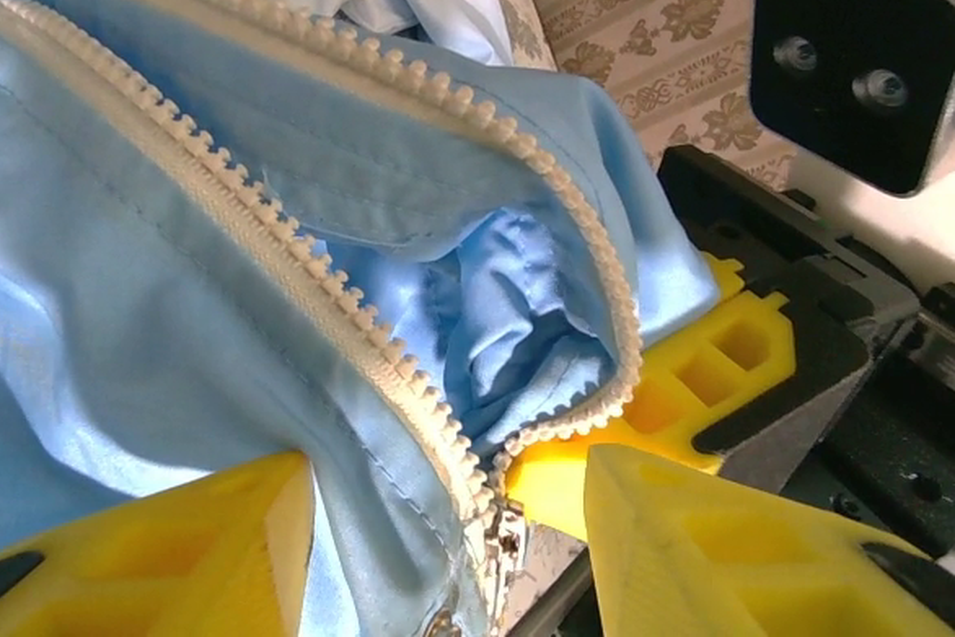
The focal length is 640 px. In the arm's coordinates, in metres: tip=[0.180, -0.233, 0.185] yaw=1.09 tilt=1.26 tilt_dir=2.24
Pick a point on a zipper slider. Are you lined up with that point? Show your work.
Zipper slider: at (507, 531)
Spot straight below the gripper: (442, 481)
Gap right in the image ≈ 0.023 m
Gap up in the image ≈ -0.004 m
Image right, in the arm's axes = (cos(yaw), sin(yaw)) = (cos(1.09), sin(1.09)) = (0.462, 0.887)
Image up, in the arm's axes = (-sin(yaw), cos(yaw)) = (-0.887, 0.462)
Move = gap right × image right + gap up × image up = 0.023 × (0.462, 0.887) + (-0.004) × (-0.887, 0.462) = (0.014, 0.019) m
Target = tip + move = (0.180, -0.233) + (0.014, 0.019) = (0.194, -0.214) m
Length of the move = √(0.014² + 0.019²) = 0.024 m
Lined up (within 0.02 m)? 0.024 ≥ 0.02, so no
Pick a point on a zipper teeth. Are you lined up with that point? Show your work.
Zipper teeth: at (475, 114)
Spot straight below the gripper: (442, 481)
Gap right in the image ≈ -0.025 m, after correcting for the viewing angle (in raw pixels, the point is right of the landing spot)
Gap up in the image ≈ 0.040 m
Image right, in the arm's axes = (cos(yaw), sin(yaw)) = (cos(1.09), sin(1.09)) = (0.462, 0.887)
Image up, in the arm's axes = (-sin(yaw), cos(yaw)) = (-0.887, 0.462)
Move = gap right × image right + gap up × image up = -0.025 × (0.462, 0.887) + 0.040 × (-0.887, 0.462) = (-0.047, -0.004) m
Target = tip + move = (0.180, -0.233) + (-0.047, -0.004) = (0.133, -0.237) m
Length of the move = √((-0.047)² + (-0.004)²) = 0.047 m
Lined up (within 0.02 m)? 0.047 ≥ 0.02, so no
